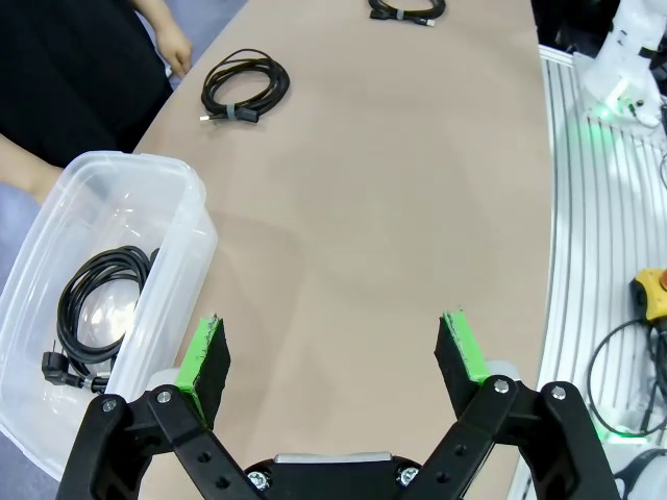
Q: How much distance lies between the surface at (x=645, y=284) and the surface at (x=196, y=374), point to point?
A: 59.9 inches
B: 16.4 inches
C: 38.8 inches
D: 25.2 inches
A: D
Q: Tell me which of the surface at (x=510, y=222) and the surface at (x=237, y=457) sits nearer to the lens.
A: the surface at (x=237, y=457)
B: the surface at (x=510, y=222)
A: A
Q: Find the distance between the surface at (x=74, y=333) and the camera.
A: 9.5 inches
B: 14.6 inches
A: B
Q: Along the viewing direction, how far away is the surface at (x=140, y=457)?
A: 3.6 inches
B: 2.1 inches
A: A
